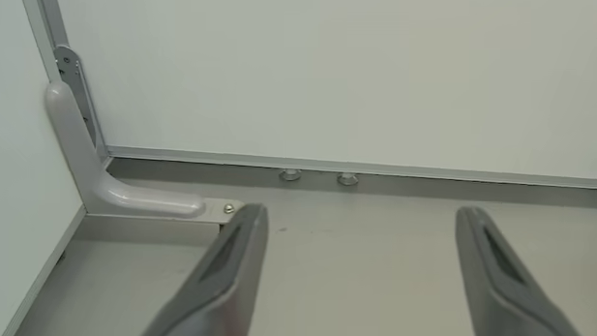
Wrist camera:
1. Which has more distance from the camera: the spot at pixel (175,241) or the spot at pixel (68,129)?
Probably the spot at pixel (175,241).
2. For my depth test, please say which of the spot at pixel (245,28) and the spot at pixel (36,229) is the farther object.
The spot at pixel (245,28) is the more distant one.
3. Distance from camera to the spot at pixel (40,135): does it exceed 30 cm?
yep
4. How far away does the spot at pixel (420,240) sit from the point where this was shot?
I'd say 76.4 cm.
